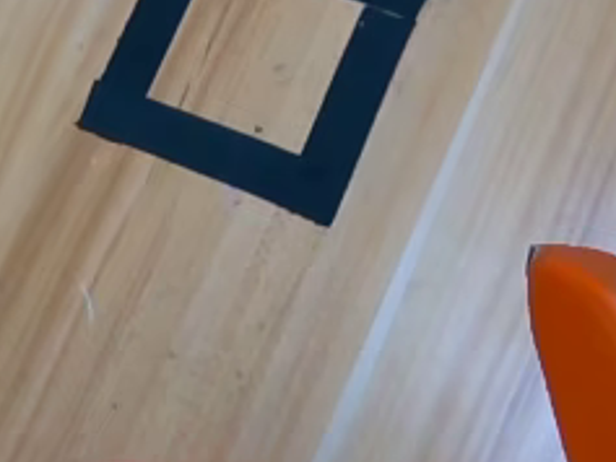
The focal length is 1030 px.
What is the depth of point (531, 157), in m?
0.348
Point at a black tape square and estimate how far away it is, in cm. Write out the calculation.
Pixel: (308, 180)
Edge pixels: (137, 3), (381, 100)
Apparent span = √((381 - 137)² + (100 - 3)²) = 263 px
Actual span ≈ 10.1 cm
Depth = focal length × actual span / apparent span = 1030 × 10.1 / 263 = 39.6 cm
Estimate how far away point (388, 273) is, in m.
0.350
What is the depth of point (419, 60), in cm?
36.4
